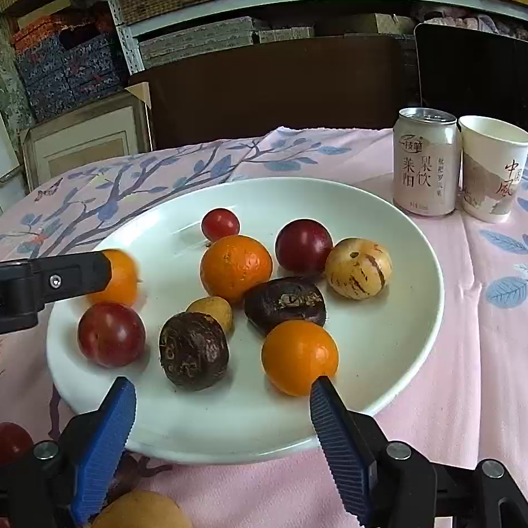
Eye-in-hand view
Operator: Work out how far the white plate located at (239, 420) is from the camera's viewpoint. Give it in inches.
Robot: approximately 6.5 inches
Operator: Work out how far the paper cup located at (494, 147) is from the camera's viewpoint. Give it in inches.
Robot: approximately 7.6 inches
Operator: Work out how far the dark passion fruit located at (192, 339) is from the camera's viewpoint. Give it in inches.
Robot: approximately 6.8 inches
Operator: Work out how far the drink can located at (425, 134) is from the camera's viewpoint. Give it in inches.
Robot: approximately 8.7 inches
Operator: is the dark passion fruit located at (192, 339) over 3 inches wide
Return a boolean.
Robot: false
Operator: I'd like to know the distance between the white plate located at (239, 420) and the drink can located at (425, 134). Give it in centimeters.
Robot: approximately 25.3 centimeters
